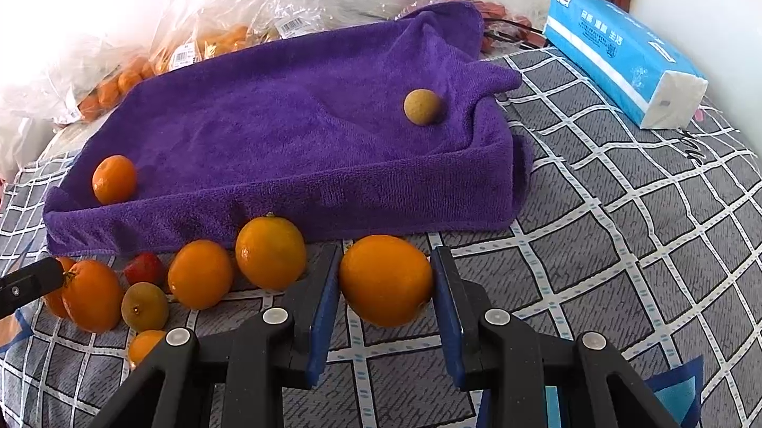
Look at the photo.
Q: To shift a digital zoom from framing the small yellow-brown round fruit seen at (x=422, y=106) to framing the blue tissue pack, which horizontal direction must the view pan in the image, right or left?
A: right
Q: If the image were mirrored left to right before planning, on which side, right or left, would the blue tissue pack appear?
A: left
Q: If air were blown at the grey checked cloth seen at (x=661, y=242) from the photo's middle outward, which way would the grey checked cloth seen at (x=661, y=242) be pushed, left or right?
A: right
